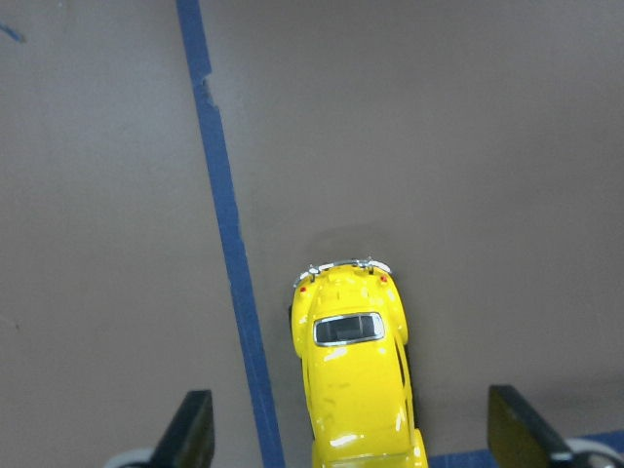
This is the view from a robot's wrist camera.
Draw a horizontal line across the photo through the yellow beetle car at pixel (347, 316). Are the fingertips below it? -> yes
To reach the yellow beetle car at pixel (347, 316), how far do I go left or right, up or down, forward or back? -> right 0.001 meters, up 0.025 meters, forward 0.014 meters
